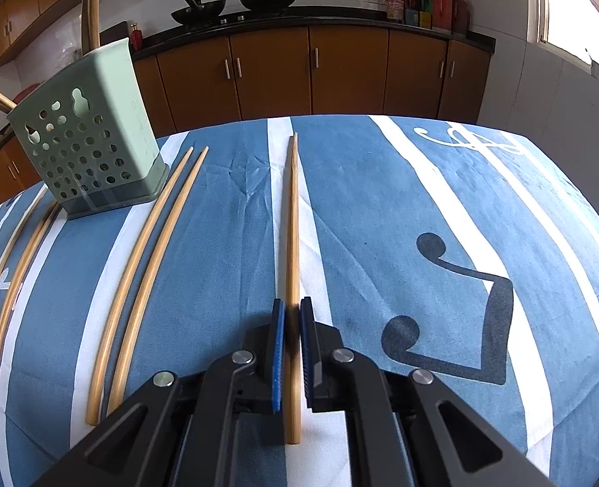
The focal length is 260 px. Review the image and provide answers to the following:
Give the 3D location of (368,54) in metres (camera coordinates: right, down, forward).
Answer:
(0.361, -0.965, 1.016)

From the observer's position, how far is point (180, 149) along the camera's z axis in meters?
0.26

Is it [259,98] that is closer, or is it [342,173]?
[342,173]

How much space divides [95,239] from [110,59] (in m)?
0.15

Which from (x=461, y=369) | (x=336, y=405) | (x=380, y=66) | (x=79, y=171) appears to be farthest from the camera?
(x=380, y=66)

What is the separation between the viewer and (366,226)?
171 millimetres

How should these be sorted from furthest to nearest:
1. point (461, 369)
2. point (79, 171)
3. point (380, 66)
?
point (380, 66), point (79, 171), point (461, 369)

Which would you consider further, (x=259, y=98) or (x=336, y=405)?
(x=259, y=98)

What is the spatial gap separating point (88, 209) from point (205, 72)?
1174mm

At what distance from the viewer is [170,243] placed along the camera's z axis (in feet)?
0.55

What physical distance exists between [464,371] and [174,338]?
15.8 centimetres

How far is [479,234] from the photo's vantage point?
16.4cm

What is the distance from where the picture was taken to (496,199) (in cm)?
19.3

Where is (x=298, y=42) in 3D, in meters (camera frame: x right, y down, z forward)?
(0.000, -0.962, 0.953)

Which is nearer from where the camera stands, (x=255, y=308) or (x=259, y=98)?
(x=255, y=308)

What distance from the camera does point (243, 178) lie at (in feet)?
0.69

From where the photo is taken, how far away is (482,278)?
13.8 centimetres

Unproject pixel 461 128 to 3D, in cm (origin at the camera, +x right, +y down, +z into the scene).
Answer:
(24.5, -17.2, 30.1)

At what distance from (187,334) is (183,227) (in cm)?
8.4

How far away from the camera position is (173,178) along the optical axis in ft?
0.69

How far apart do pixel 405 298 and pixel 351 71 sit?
4.415ft

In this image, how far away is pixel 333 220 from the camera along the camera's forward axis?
0.17 meters

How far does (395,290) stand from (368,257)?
0.089 feet
